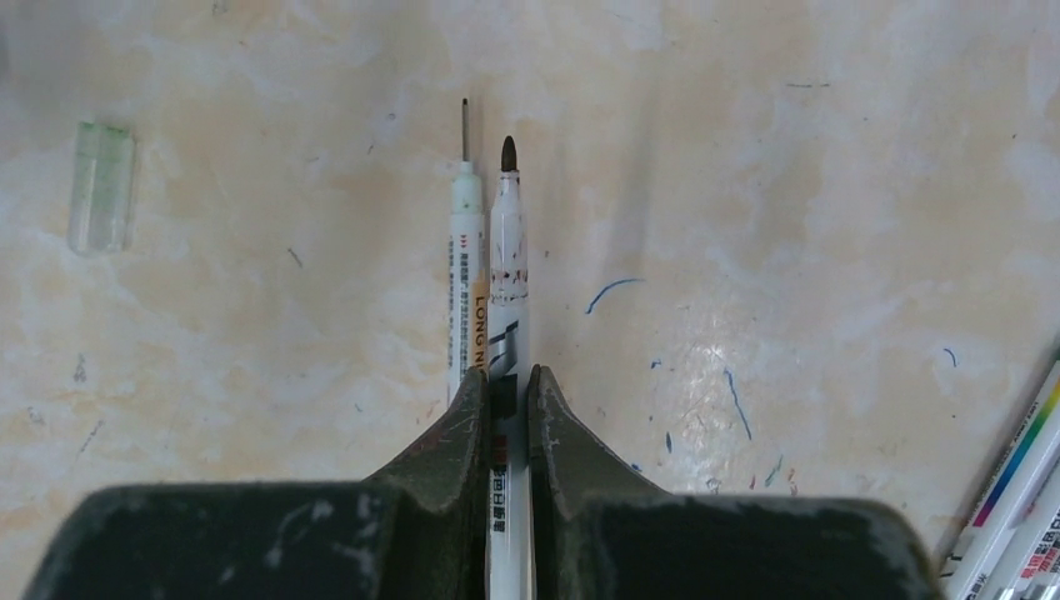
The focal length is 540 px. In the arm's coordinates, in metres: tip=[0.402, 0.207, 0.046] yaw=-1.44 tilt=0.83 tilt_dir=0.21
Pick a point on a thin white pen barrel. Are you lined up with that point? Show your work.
Thin white pen barrel: pixel (509, 340)
Spot straight below the gripper: (524, 362)
Offset right in the picture ≈ -0.001 m
Offset up in the picture ≈ 0.011 m
Picture right, in the arm's axes = (cos(yaw), sin(yaw)) = (cos(-1.44), sin(-1.44)) = (0.130, -0.991)
Picture up, in the arm's axes = (-sin(yaw), cos(yaw)) = (0.991, 0.130)
Move = offset right × picture right + offset up × picture up = -0.001 × (0.130, -0.991) + 0.011 × (0.991, 0.130) = (0.011, 0.002) m
Target = tip + move = (0.402, 0.207) + (0.011, 0.002) = (0.413, 0.209) m
Length of the move = √(0.011² + 0.002²) = 0.011 m
Lined up (within 0.02 m)? 0.011 < 0.02, so yes
